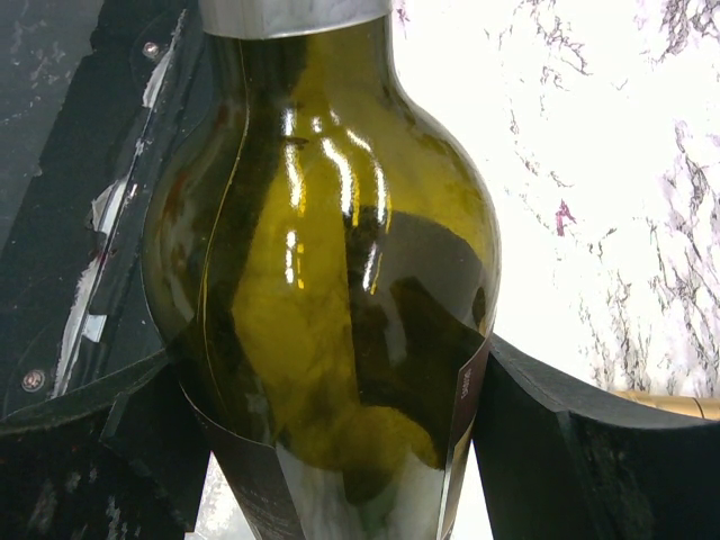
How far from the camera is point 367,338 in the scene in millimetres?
74

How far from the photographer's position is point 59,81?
12.34 inches

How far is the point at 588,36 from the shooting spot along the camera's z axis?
351 mm

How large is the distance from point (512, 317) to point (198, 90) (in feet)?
0.889

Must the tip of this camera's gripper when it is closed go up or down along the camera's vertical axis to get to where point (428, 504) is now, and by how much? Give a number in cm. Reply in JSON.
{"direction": "down", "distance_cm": 3.7}

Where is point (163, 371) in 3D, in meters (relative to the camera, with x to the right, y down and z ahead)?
(-0.046, 0.022, 0.100)

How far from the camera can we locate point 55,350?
0.846 ft

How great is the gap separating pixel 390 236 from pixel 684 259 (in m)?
0.309

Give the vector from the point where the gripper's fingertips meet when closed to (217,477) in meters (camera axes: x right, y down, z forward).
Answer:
(-0.076, 0.095, 0.096)

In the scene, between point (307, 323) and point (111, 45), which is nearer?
point (307, 323)

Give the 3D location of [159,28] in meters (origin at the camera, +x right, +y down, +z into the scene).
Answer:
(-0.155, -0.186, 0.331)

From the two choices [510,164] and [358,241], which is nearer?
[358,241]

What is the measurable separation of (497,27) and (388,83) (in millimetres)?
338

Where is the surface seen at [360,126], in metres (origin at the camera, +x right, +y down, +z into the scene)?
(0.000, -0.023, 0.069)

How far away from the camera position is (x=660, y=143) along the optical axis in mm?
323

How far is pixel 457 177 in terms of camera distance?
0.083m

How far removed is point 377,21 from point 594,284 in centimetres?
27.2

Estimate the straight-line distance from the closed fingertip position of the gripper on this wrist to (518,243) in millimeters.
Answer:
185

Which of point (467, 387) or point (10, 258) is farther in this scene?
point (10, 258)

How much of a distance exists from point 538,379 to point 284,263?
58 millimetres

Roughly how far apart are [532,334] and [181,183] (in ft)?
0.811

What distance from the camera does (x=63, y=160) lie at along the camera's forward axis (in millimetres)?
295

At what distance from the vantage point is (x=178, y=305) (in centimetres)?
7.7

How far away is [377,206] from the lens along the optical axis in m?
0.070

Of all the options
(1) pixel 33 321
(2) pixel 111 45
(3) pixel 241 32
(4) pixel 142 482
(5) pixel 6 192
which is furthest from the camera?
(2) pixel 111 45

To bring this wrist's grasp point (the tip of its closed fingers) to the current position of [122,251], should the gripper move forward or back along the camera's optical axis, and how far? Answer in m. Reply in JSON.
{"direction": "forward", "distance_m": 0.131}

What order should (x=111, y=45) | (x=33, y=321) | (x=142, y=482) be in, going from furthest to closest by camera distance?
(x=111, y=45) > (x=33, y=321) > (x=142, y=482)
